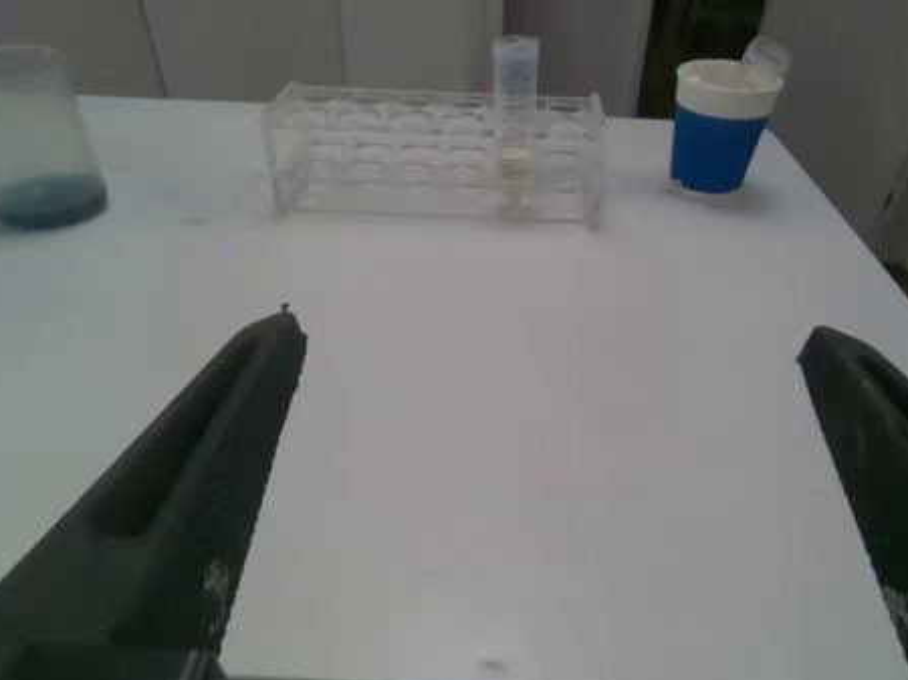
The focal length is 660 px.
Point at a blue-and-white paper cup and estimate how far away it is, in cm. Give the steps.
Location: (725, 101)
Edge pixels: (723, 192), (730, 61)
Size in pixels = √((730 - 723)² + (192 - 61)²) = 131 px
Real size ≈ 9.8 cm
Distance = focal length · real size / size in pixels = 660 · 9.8 / 131 = 49.4 cm
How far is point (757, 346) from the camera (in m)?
0.38
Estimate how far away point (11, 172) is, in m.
0.43
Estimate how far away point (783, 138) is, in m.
1.54
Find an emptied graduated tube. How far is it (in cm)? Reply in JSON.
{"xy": [513, 47], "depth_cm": 42.5}
